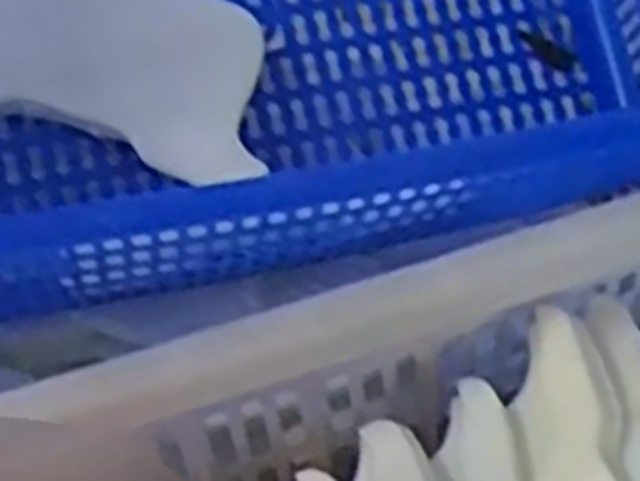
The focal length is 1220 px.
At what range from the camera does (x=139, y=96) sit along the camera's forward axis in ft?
2.49

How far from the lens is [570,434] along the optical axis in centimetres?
54.3

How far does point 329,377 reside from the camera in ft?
2.04

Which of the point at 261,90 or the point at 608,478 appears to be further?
the point at 261,90

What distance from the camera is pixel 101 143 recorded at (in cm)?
76.1

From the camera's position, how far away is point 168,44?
772 millimetres

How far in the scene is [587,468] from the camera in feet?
1.75

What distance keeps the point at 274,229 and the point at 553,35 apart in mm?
325

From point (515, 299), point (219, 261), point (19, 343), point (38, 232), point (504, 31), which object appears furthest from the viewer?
point (504, 31)

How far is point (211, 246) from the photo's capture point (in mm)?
621

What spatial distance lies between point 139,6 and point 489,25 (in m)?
0.24

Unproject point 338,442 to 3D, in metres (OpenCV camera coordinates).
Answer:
(0.010, 0.108, 0.647)

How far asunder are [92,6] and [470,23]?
0.25 meters

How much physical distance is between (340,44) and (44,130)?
20.2 cm

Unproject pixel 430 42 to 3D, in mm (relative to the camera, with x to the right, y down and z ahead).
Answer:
(74, -132, 826)

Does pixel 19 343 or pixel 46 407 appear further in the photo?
pixel 19 343

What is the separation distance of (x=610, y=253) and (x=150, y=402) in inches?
8.91

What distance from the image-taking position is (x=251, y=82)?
2.558 feet

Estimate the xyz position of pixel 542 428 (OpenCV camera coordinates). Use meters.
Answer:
(0.102, 0.087, 0.553)

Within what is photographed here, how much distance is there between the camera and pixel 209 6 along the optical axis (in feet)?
2.60

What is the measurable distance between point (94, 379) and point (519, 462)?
19.5 centimetres

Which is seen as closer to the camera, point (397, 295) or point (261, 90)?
point (397, 295)

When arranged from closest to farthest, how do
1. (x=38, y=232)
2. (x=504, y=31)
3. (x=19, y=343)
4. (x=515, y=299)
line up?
(x=38, y=232), (x=515, y=299), (x=19, y=343), (x=504, y=31)
